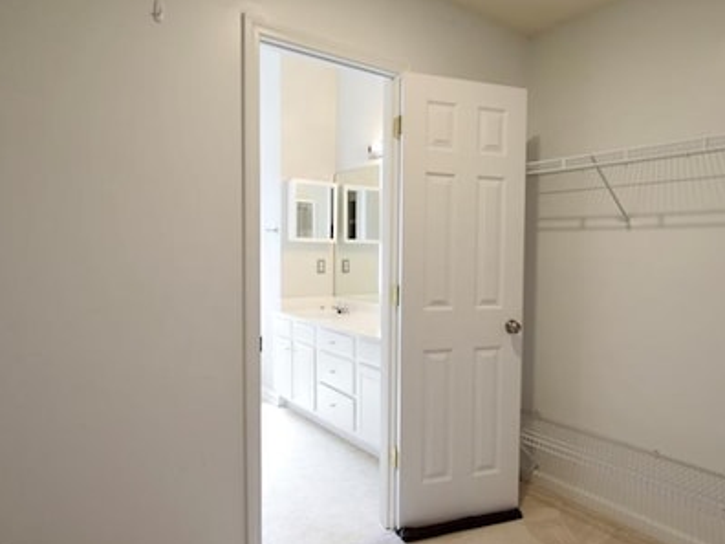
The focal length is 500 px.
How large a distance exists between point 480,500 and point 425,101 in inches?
75.0

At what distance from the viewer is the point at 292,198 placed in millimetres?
4410

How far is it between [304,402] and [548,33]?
10.0ft

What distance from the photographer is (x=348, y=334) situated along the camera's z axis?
3246 mm

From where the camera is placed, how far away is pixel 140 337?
5.94 feet

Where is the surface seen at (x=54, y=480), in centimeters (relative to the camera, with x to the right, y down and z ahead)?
(-91, 64, 171)

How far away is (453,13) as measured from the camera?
7.91 ft

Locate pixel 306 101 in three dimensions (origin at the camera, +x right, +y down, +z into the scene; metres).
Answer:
(-0.45, -1.49, 4.48)

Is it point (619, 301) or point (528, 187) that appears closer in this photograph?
point (619, 301)

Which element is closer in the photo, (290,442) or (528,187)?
(528,187)

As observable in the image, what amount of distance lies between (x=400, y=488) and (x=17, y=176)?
6.00ft

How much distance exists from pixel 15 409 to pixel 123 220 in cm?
63

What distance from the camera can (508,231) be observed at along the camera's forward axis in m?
2.33

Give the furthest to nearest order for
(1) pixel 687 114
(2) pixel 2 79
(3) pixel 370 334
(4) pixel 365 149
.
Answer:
1. (4) pixel 365 149
2. (3) pixel 370 334
3. (1) pixel 687 114
4. (2) pixel 2 79

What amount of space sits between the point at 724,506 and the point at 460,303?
136 cm

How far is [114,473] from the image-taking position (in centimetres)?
179

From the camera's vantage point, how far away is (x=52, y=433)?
1711 mm

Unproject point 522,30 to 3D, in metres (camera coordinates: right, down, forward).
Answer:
(0.89, -1.34, 2.62)

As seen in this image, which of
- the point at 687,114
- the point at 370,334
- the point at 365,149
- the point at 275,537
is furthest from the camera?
the point at 365,149

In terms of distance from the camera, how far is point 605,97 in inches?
90.2

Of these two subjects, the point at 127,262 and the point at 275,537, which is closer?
the point at 127,262

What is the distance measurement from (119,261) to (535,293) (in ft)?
6.46

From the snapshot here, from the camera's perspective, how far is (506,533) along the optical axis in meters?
2.23
